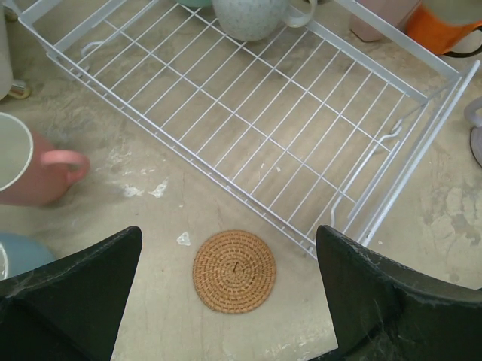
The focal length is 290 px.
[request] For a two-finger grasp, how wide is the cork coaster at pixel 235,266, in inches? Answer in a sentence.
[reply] For the cork coaster at pixel 235,266, the width is 3.9 in.
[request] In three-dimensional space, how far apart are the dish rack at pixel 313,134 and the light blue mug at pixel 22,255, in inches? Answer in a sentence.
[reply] The segment joining the dish rack at pixel 313,134 and the light blue mug at pixel 22,255 has a length of 14.1 in.
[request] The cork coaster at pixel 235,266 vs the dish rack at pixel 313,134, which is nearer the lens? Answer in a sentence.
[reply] Looking at the cork coaster at pixel 235,266 and the dish rack at pixel 313,134, what sits nearer the lens is the cork coaster.
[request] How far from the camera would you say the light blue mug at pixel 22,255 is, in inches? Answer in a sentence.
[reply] The distance between the lens and the light blue mug at pixel 22,255 is 10.5 in.
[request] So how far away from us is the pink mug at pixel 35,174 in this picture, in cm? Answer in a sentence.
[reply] Relative to the camera, the pink mug at pixel 35,174 sits at a depth of 27.6 cm.
